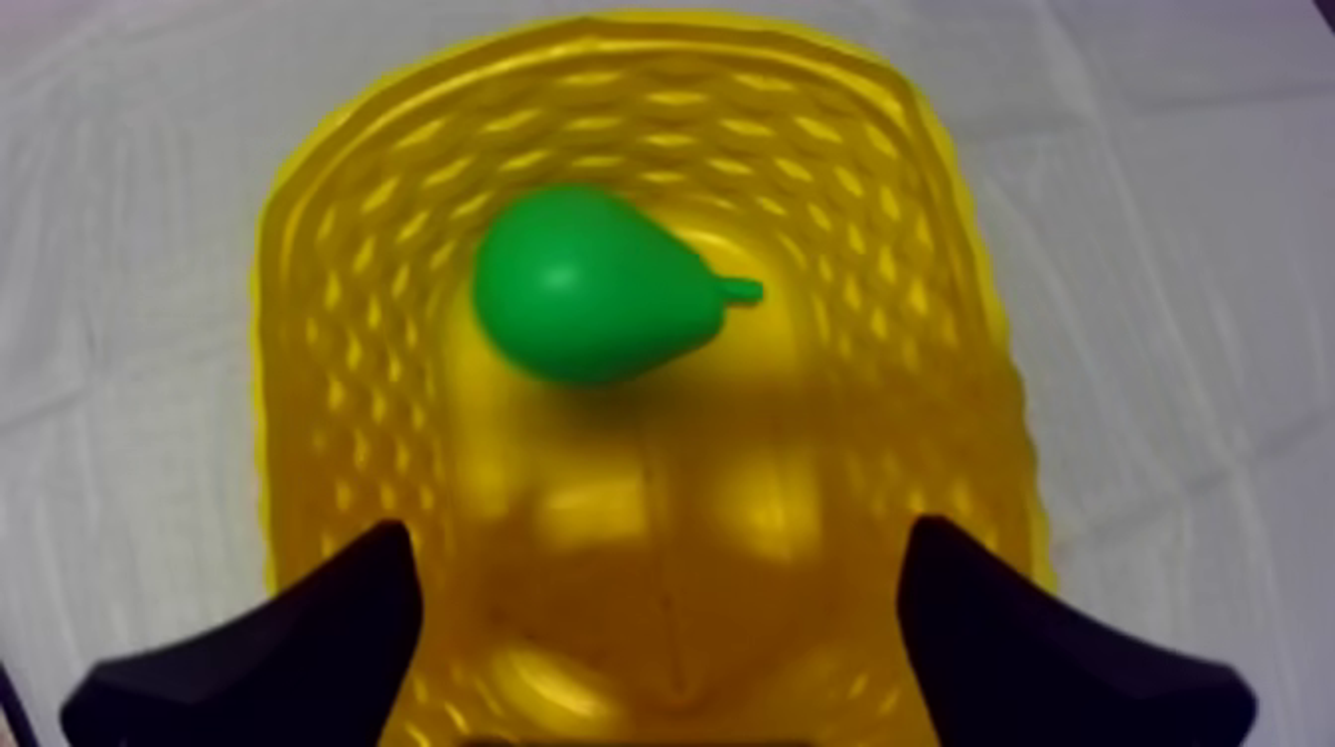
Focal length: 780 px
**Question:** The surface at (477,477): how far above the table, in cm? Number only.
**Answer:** 0.0

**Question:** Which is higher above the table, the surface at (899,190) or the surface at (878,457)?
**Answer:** surface at (899,190)

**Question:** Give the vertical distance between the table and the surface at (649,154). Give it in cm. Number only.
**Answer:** 3.7

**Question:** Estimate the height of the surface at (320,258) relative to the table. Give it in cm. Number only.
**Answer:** 7.9

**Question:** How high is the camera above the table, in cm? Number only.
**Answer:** 26.5

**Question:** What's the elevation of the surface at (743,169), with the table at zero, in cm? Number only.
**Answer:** 3.6

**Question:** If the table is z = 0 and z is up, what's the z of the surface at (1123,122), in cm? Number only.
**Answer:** 0.0

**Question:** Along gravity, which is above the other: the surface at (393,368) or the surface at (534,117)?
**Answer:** surface at (534,117)

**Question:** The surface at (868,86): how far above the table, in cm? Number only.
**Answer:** 9.2

